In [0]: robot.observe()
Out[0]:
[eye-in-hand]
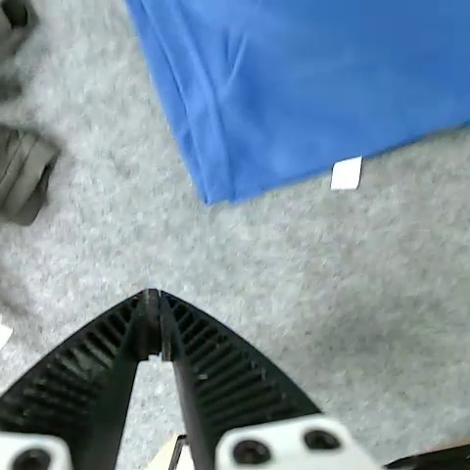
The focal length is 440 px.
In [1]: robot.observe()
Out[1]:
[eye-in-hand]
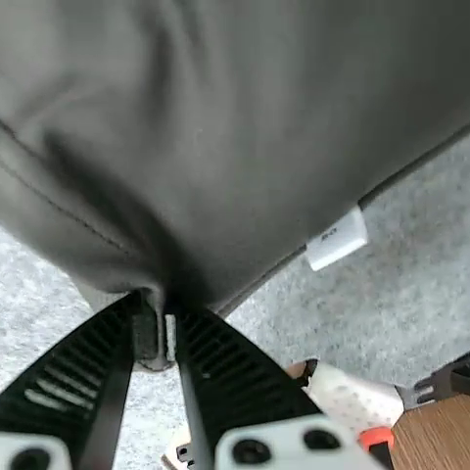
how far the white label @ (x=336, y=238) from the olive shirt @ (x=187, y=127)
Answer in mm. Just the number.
76
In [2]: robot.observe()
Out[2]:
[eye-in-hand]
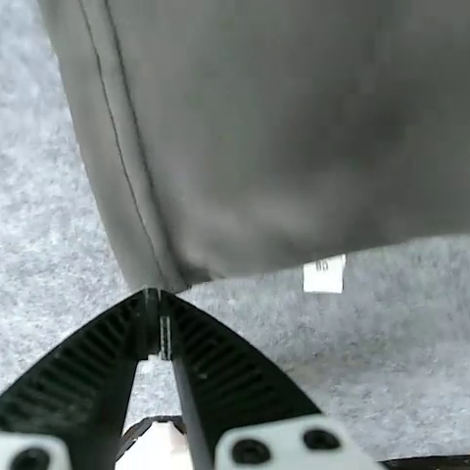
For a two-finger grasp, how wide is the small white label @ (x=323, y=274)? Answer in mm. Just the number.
17
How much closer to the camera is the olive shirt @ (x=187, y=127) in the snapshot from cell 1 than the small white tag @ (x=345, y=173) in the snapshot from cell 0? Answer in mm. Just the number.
86
